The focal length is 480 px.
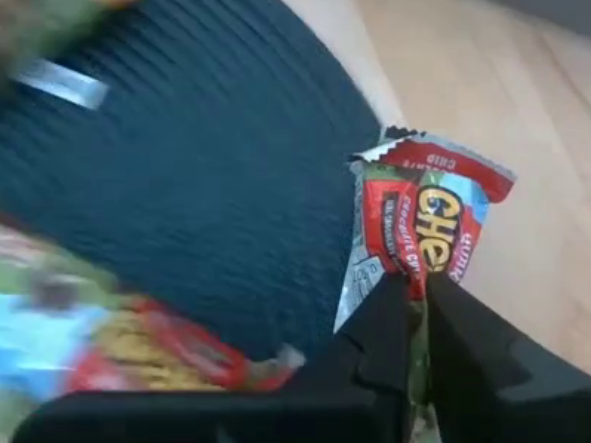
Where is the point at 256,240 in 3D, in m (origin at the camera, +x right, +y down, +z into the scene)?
(-0.011, 0.006, 0.148)

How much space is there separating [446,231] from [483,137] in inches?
2.46

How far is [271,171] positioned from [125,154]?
4.6 cm

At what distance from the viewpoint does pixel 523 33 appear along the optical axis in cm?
15.6

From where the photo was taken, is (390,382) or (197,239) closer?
(390,382)

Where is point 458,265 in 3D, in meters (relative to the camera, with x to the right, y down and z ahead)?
(0.035, 0.010, 0.101)

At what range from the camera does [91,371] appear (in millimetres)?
123

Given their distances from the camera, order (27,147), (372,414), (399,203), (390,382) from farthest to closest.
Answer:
1. (27,147)
2. (399,203)
3. (390,382)
4. (372,414)

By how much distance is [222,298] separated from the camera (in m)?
0.145

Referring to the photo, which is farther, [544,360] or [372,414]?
[544,360]

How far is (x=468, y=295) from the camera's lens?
0.288 feet

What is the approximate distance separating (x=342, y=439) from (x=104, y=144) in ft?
0.473

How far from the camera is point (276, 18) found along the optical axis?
165 mm

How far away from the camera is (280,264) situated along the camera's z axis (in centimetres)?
14.6

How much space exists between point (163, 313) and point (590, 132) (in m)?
0.143

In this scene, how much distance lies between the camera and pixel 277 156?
15.4 cm

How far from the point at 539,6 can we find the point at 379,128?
2.71 inches

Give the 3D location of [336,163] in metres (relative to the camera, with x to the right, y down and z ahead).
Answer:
(0.013, -0.018, 0.151)

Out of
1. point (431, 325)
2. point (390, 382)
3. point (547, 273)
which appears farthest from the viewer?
point (547, 273)

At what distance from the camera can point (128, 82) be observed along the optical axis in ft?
0.536

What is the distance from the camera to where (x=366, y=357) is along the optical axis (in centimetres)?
6.6

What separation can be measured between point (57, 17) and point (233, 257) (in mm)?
90
